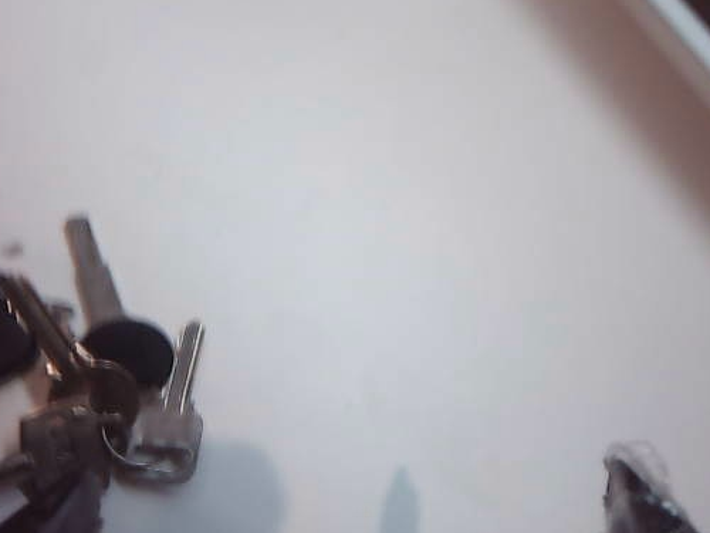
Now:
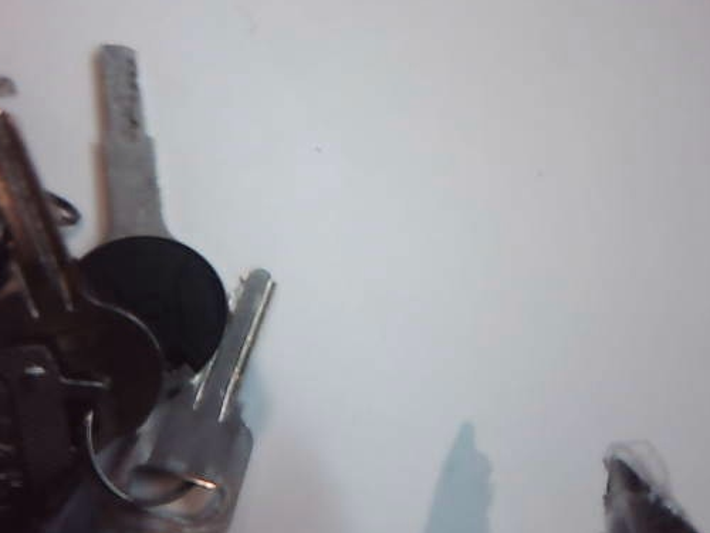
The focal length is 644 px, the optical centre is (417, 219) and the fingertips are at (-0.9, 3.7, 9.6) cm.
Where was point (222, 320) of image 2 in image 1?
[169, 354]
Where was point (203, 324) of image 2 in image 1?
[159, 361]
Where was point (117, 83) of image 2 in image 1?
[80, 238]
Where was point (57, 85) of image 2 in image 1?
[46, 246]
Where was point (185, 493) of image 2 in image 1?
[166, 457]
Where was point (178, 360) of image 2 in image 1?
[148, 382]
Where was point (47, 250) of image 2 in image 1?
[59, 341]
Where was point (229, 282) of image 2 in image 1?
[173, 332]
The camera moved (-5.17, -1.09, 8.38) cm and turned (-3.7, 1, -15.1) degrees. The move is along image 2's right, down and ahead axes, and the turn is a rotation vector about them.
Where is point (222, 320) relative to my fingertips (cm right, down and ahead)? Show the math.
Match in image 1: (169, 354)
Lens distortion: small
Without the rotation = (169, 354) rotated by (3.7, -1, 15.1) degrees = (137, 242)
Disparity in x = 137 − 222 = -85 px
Pixels from centre = 137 − 417 = -280 px
Depth = (focal length × move right − pixels from centre × move ahead) / disparity = (644 × (-5.17) − (-280) × 8.38) / (-85) = (-3329.48 − (-2346.4)) / (-85) = -983.08 / (-85) = 11.6 cm
Right of the camera = (x − centre x) × depth / focal length = (222 − 417) × 11.6 / 644 = -3.5 cm
Down from the camera = (y − centre y) × depth / focal length = (320 − 219) × 11.6 / 644 = 1.8 cm
Offset = (right, down, depth) − fingertips = (-3.5, 1.8, 11.6) − (-0.9, 3.7, 9.6) = (-2.6, -1.9, 2.0) cm
If I closed now, would that point be between the fingertips? no
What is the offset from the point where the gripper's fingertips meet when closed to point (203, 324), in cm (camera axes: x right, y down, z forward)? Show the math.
Match in image 1: (159, 361)
Lens distortion: small
Without the rotation = (159, 361) rotated by (3.7, -1, 15.1) degrees = (126, 246)
Disparity in y = 246 − 324 = -78 px
Pixels from centre = 246 − 219 = 27 px
Depth = (focal length × move down − pixels from centre × move ahead) / disparity = (644 × (-1.09) − 27 × 8.38) / (-78) = (-701.96 − 226.26) / (-78) = -928.22 / (-78) = 11.9 cm
Right of the camera = (x − centre x) × depth / focal length = (203 − 417) × 11.9 / 644 = -4.0 cm
Down from the camera = (y − centre y) × depth / focal length = (324 − 219) × 11.9 / 644 = 1.9 cm
Offset = (right, down, depth) − fingertips = (-4.0, 1.9, 11.9) − (-0.9, 3.7, 9.6) = (-3.1, -1.8, 2.3) cm
If I closed now, would that point be between the fingertips? no
